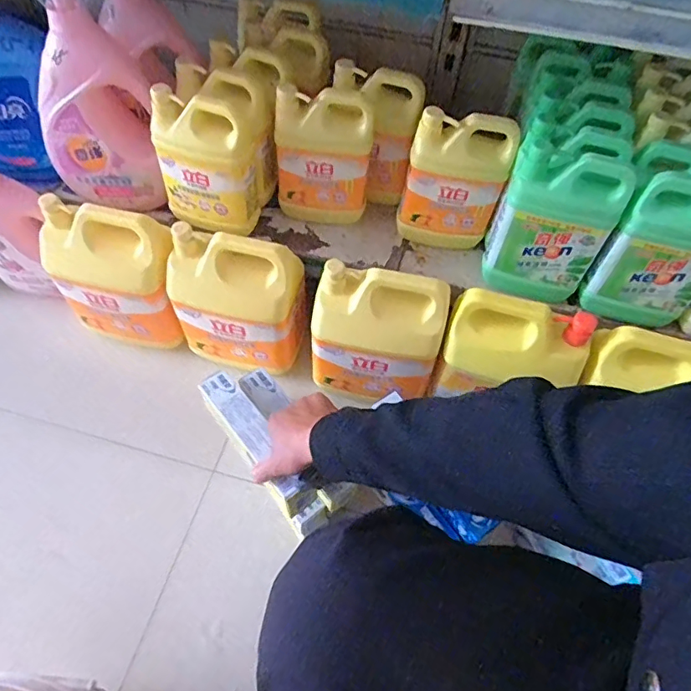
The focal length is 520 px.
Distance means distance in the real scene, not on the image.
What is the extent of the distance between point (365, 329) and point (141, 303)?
0.357 m

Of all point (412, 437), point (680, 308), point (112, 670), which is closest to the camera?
point (412, 437)

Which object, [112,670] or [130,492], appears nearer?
[112,670]

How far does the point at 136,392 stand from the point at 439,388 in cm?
52.4

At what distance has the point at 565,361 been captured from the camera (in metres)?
0.688

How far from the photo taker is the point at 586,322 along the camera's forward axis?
67.4cm

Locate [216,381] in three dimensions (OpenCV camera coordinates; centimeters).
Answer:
(-18.0, 5.1, 71.9)

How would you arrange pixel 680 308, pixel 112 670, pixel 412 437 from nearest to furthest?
1. pixel 412 437
2. pixel 112 670
3. pixel 680 308

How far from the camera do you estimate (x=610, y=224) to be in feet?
2.250

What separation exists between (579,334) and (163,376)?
2.221ft

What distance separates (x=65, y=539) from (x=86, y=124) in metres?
0.605

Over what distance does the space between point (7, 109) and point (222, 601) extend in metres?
0.806

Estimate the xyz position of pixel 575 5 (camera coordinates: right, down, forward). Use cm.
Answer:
(22.6, -33.4, 50.7)

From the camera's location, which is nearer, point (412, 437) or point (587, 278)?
point (412, 437)

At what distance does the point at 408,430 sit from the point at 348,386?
39.9cm

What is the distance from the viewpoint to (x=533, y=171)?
0.672m

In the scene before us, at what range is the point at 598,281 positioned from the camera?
757mm

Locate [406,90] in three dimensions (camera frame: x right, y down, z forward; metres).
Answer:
(0.090, -0.375, 0.760)

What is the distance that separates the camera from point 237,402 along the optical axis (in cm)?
69.5

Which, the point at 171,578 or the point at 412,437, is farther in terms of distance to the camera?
the point at 171,578

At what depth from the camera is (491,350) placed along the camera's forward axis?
713 millimetres

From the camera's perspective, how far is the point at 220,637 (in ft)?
2.333

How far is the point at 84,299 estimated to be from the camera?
82.0 centimetres
